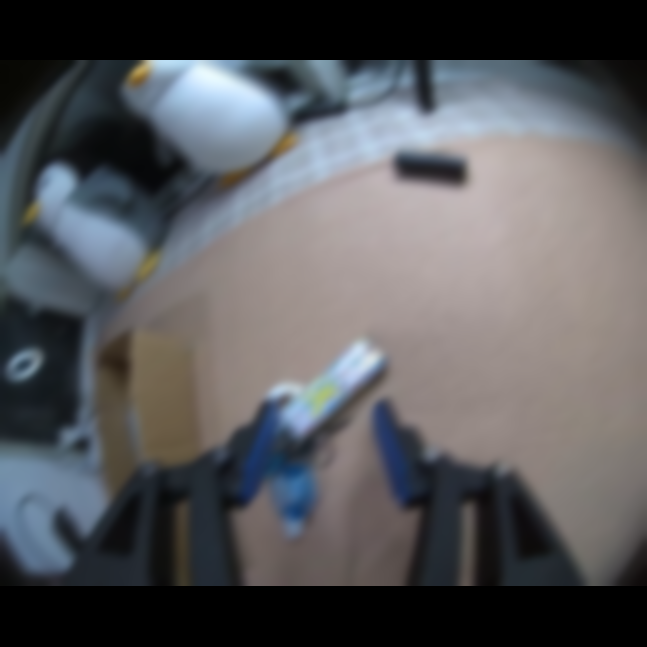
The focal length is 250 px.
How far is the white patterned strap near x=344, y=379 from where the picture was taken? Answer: Approximately 13.1 centimetres.
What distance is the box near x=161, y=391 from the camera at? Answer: Approximately 17.2 centimetres.
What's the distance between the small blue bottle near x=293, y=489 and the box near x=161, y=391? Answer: Approximately 13.0 centimetres.
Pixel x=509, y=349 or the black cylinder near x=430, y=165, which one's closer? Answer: Pixel x=509, y=349.
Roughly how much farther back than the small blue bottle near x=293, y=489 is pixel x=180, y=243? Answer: Approximately 13.0 centimetres.
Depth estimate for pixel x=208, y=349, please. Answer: Approximately 20.4 centimetres.
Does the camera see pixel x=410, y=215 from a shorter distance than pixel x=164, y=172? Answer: Yep.
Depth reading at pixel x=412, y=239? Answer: Approximately 14.0 centimetres.
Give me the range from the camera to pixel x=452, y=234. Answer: Approximately 12.9 centimetres.
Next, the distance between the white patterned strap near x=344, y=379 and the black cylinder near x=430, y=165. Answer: Approximately 15.4 centimetres.
